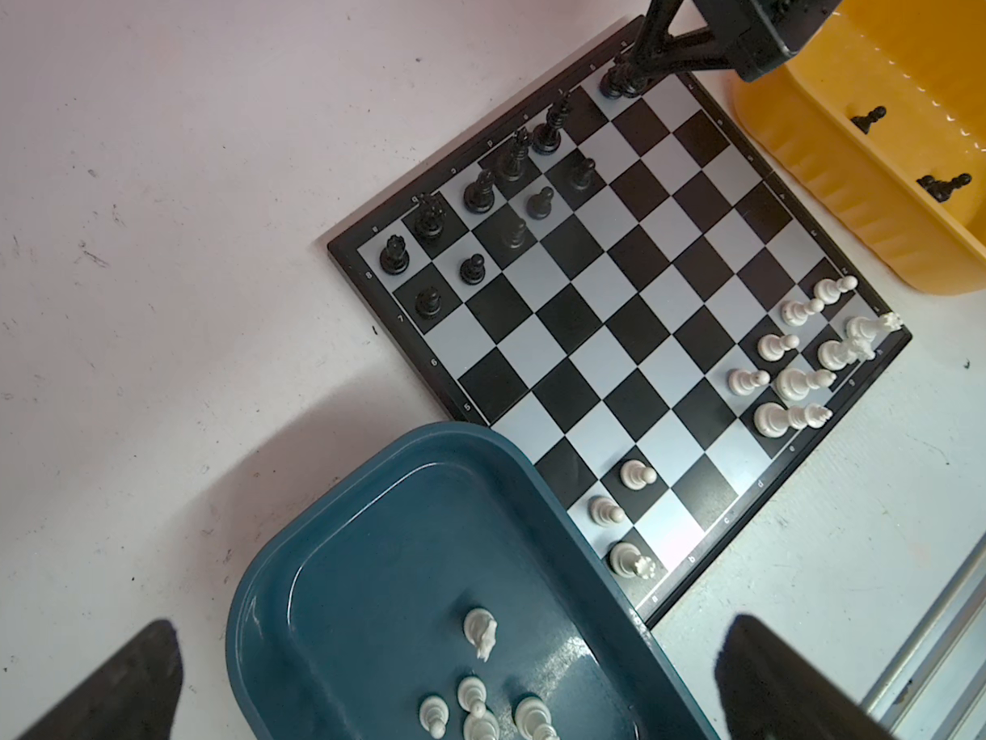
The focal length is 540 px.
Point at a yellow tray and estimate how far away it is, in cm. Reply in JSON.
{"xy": [923, 48], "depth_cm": 41.2}
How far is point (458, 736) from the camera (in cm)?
29.9
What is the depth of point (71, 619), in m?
0.291
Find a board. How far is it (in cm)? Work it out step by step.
Location: (583, 352)
Opposite edges: (476, 131), (778, 487)
Apparent span = √((778 − 476)² + (487 − 131)²) = 467 px
Actual span ≈ 28.5 cm
Depth = focal length × actual span / apparent span = 540 × 28.5 / 467 = 33.0 cm
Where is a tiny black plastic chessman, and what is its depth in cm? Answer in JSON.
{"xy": [395, 255], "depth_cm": 31.4}
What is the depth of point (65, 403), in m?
0.311
